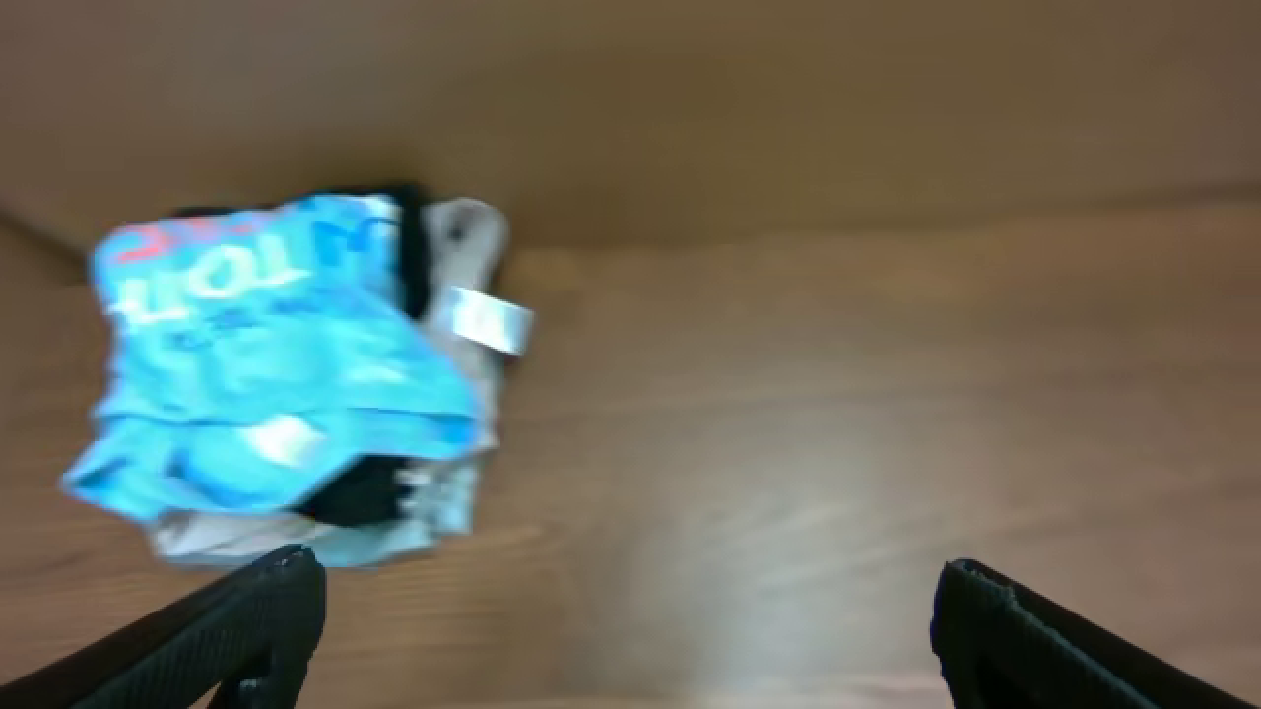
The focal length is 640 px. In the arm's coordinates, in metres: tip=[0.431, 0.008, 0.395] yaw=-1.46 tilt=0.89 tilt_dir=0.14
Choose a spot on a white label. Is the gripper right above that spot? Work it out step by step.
White label: pixel (483, 314)
Spot straight below the gripper: (644, 640)
Offset right in the image: about -0.122 m
Offset up in the image: about 0.226 m
Image right, in the arm's axes = (cos(yaw), sin(yaw)) = (cos(-1.46), sin(-1.46)) = (0.111, -0.994)
Image up, in the arm's axes = (-sin(yaw), cos(yaw)) = (0.994, 0.111)
Move = offset right * image right + offset up * image up = -0.122 * (0.111, -0.994) + 0.226 * (0.994, 0.111) = (0.211, 0.146) m
Target = tip + move = (0.431, 0.008) + (0.211, 0.146) = (0.642, 0.154) m
Length of the move = sqrt(0.211^2 + 0.146^2) = 0.257 m
Lined up (within 0.02 m)? 0.257 >= 0.02, so no
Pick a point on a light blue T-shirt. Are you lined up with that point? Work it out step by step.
Light blue T-shirt: pixel (276, 365)
Spot straight below the gripper: (644, 640)
Offset right in the image: about -0.228 m
Offset up in the image: about 0.151 m
Image right, in the arm's axes = (cos(yaw), sin(yaw)) = (cos(-1.46), sin(-1.46)) = (0.111, -0.994)
Image up, in the arm's axes = (-sin(yaw), cos(yaw)) = (0.994, 0.111)
Move = offset right * image right + offset up * image up = -0.228 * (0.111, -0.994) + 0.151 * (0.994, 0.111) = (0.125, 0.243) m
Target = tip + move = (0.431, 0.008) + (0.125, 0.243) = (0.556, 0.251) m
Length of the move = sqrt(0.125^2 + 0.243^2) = 0.273 m
Lined up (within 0.02 m)? 0.273 >= 0.02, so no
